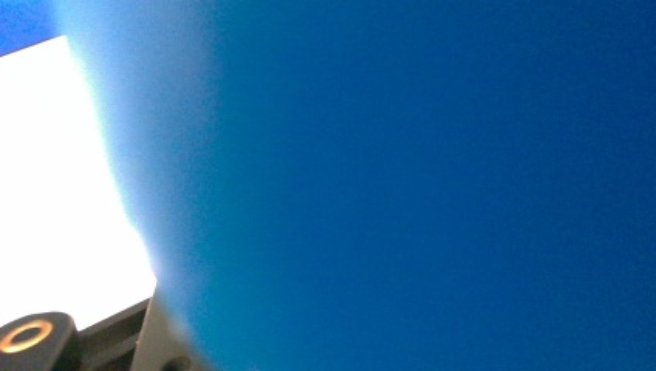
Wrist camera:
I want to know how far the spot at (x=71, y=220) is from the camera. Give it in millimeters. Approximately 184 millimeters
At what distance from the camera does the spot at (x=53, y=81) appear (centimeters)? Approximately 26.5 centimeters
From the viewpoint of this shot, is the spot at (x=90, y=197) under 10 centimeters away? No
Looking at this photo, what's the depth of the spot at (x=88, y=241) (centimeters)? Approximately 17.6 centimeters
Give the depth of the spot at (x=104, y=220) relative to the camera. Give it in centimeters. Approximately 18.3 centimeters
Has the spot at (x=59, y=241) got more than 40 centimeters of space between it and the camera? No
